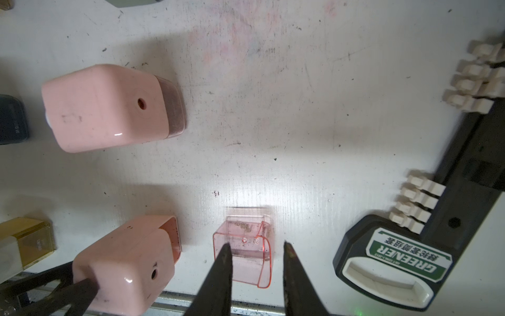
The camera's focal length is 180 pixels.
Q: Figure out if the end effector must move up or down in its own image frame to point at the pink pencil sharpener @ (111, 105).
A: To point straight at the pink pencil sharpener @ (111, 105), the robot's hand shifts in its camera picture up.
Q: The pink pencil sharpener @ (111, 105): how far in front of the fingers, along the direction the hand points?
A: In the gripper's forward direction, the gap from the tips to the pink pencil sharpener @ (111, 105) measures 62 mm.
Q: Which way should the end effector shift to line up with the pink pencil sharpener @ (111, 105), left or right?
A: In this image, the pink pencil sharpener @ (111, 105) sits on the gripper's left.
